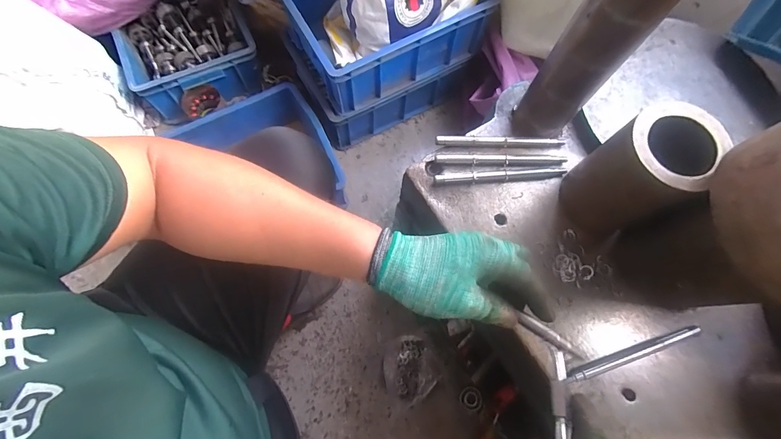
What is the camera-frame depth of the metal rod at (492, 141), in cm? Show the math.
Edge pixels: (435, 140), (565, 142)
True span across the view ≈ 16.3 cm
Span in the image = √((565 − 435)² + (142 − 140)²) = 130 px
Focal length ≈ 360 px
Distance from the camera = focal length × true span / span in the image = 360 × 16.3 / 130 = 45.1 cm
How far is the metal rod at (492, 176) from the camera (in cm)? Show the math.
Edge pixels: (433, 180), (566, 173)
True span across the view ≈ 16.3 cm
Span in the image = √((566 − 433)² + (180 − 173)²) = 133 px
Distance from the camera = focal length × true span / span in the image = 360 × 16.3 / 133 = 44.1 cm
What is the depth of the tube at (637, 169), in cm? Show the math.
Edge pixels: (580, 228), (714, 116)
True span across the view ≈ 18.1 cm
Span in the image = √((714 − 580)² + (228 − 116)²) = 175 px
Distance from the camera = focal length × true span / span in the image = 360 × 18.1 / 175 = 37.2 cm
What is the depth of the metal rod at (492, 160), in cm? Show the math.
Edge pixels: (432, 159), (567, 159)
True span across the view ≈ 16.7 cm
Span in the image = 567 − 432 = 135 px
Distance from the camera = focal length × true span / span in the image = 360 × 16.7 / 135 = 44.5 cm
